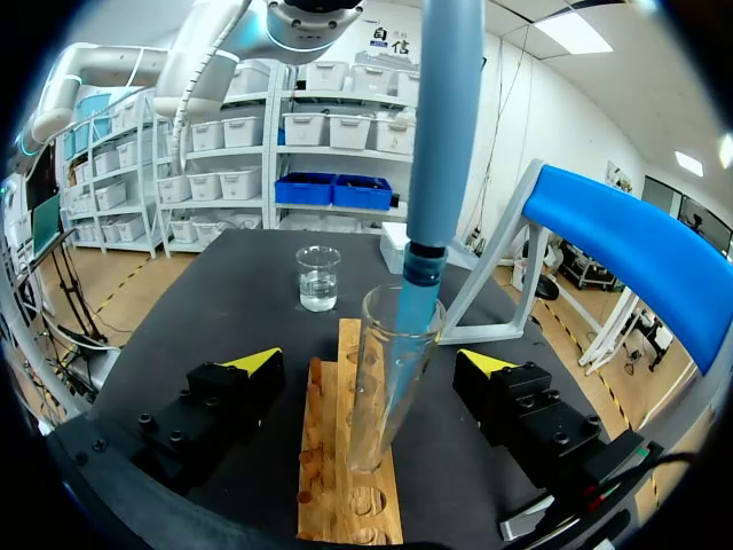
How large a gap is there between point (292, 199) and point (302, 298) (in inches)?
56.90

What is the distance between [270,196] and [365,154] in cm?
76.1

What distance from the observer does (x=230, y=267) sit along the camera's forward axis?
435 millimetres

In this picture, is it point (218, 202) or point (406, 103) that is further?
point (218, 202)

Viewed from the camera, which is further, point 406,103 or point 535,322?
point 535,322

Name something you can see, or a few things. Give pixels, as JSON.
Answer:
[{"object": "glass beaker", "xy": [318, 279]}, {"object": "tube", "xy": [378, 391]}]

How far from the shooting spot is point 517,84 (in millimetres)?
1696

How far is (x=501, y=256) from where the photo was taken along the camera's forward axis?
0.858 ft

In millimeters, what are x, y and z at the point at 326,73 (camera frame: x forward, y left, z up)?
(1227, 301, 1308)

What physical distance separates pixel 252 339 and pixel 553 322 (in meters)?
2.233

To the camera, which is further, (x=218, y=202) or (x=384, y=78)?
(x=218, y=202)

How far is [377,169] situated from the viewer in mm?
2138

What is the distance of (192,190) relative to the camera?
1531 mm

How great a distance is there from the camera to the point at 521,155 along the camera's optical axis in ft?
6.938

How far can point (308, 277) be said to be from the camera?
1.088 ft

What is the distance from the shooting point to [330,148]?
1.485 metres

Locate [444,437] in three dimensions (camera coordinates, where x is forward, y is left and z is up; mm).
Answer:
(198, -77, -177)

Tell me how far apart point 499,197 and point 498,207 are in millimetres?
123
